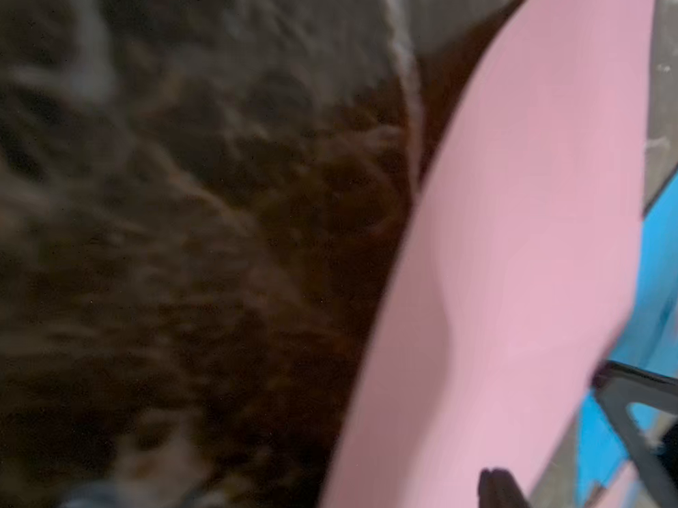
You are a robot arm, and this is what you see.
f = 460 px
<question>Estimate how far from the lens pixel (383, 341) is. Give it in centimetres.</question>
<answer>9.3 centimetres</answer>
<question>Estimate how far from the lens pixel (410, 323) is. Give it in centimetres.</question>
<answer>9.6 centimetres</answer>
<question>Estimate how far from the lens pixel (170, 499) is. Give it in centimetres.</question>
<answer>7.4 centimetres</answer>
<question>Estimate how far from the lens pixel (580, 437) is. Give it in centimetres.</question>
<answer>23.0 centimetres</answer>
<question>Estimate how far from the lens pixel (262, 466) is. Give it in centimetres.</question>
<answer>8.4 centimetres</answer>
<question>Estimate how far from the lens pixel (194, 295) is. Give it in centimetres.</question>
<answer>6.6 centimetres</answer>
